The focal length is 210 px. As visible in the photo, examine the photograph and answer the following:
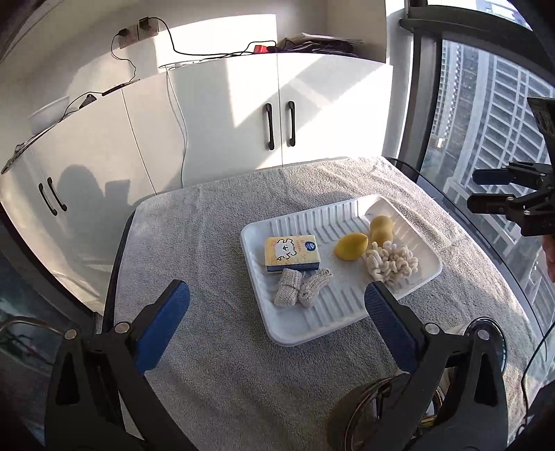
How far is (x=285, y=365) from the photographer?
20.7cm

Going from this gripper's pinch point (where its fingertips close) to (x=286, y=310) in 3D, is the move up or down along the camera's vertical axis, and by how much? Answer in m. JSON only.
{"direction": "down", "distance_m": 0.079}

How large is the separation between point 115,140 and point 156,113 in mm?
135

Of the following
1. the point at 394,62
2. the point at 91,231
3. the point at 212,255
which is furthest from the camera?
the point at 91,231

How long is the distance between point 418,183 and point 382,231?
0.321 m

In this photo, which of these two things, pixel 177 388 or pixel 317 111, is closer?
pixel 177 388

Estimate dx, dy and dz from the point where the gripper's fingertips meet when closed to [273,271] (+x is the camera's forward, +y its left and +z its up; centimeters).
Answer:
(16.2, 0.2, -3.5)

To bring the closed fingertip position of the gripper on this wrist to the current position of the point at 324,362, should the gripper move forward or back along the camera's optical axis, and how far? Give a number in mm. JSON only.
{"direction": "forward", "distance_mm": 75}

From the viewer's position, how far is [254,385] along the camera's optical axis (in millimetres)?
186

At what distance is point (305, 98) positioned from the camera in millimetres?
497

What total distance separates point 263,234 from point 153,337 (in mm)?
279

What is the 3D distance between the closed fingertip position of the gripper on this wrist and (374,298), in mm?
62

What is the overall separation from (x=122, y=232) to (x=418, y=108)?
1.071 meters

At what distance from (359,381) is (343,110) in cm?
63.6

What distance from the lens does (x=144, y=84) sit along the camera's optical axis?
13.83 inches

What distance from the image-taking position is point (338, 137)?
60.1 cm

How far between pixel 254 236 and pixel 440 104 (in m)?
0.761

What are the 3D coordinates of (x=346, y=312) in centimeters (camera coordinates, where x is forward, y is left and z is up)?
(25.0, -9.1, -11.8)

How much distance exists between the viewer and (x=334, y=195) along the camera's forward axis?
434 mm

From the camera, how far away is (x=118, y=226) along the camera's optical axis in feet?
1.855

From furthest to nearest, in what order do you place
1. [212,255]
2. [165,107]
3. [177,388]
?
1. [165,107]
2. [212,255]
3. [177,388]

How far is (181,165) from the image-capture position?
52.3 cm

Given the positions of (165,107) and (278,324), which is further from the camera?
(165,107)

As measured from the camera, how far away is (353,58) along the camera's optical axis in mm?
441

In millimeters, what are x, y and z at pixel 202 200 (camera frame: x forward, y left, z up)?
(443, 159, 46)

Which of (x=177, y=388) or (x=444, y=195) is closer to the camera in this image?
(x=177, y=388)

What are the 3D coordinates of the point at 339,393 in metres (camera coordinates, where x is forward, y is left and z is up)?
(0.173, -0.072, -0.192)
